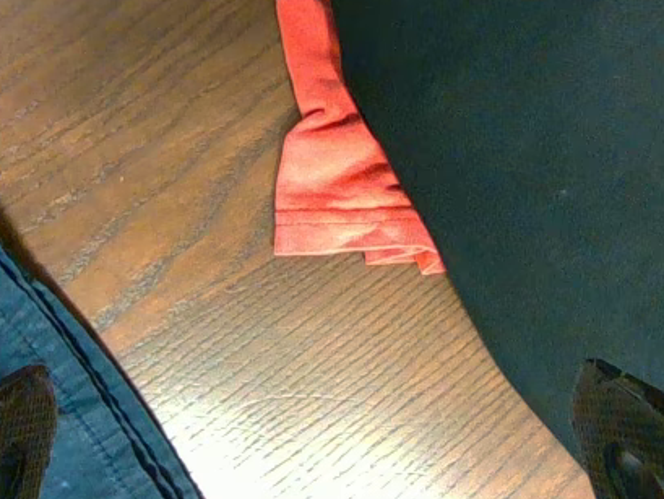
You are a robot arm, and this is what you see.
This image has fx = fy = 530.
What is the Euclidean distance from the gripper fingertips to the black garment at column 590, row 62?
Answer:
22.0 centimeters
